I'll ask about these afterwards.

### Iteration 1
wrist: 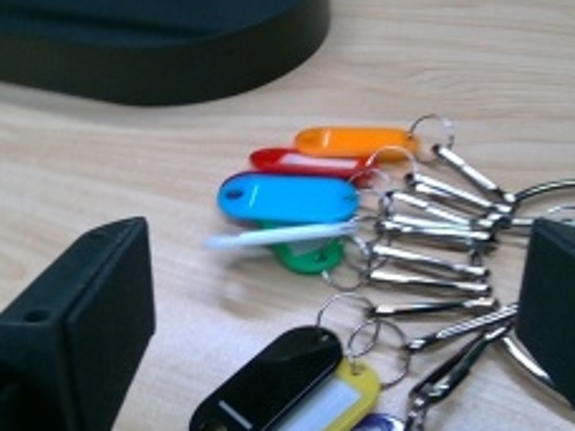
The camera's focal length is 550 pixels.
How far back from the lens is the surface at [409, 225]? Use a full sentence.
The surface at [409, 225] appears at a camera distance of 7.0 in.
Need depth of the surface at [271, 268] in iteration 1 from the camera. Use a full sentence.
The estimated depth of the surface at [271, 268] in iteration 1 from the camera is 6.9 in.

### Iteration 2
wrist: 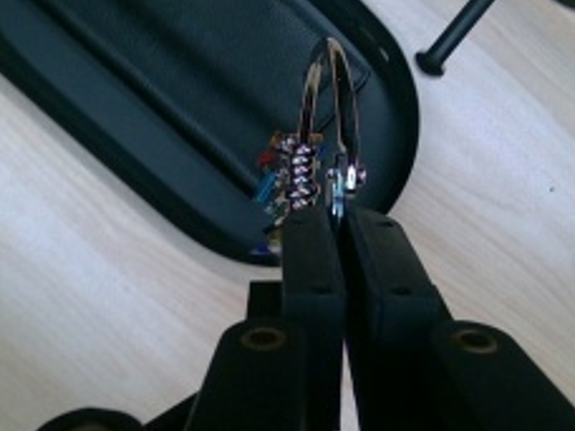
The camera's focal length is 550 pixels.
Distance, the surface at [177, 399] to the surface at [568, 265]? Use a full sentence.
The direct distance between the surface at [177, 399] and the surface at [568, 265] works out to 9.8 in.
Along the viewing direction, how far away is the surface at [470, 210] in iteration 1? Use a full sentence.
The distance from the camera to the surface at [470, 210] in iteration 1 is 7.3 in.
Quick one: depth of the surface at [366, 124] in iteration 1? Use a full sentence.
In camera coordinates, the surface at [366, 124] in iteration 1 has a depth of 8.9 in.
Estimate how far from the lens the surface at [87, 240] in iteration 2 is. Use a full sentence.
The camera is separated from the surface at [87, 240] in iteration 2 by 12.6 in.
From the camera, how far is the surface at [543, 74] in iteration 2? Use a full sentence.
Relative to the camera, the surface at [543, 74] in iteration 2 sits at a depth of 12.7 in.
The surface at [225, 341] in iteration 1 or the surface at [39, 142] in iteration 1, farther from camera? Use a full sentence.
Between the surface at [225, 341] in iteration 1 and the surface at [39, 142] in iteration 1, the more distant from the lens is the surface at [39, 142] in iteration 1.
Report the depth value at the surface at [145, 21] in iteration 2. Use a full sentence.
The camera sees the surface at [145, 21] in iteration 2 at a depth of 12.3 in.
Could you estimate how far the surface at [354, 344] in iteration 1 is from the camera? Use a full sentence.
The camera is separated from the surface at [354, 344] in iteration 1 by 6.1 in.
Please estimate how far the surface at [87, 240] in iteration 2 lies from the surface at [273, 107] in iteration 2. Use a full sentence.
The vector from the surface at [87, 240] in iteration 2 to the surface at [273, 107] in iteration 2 has a length of 5.3 in.
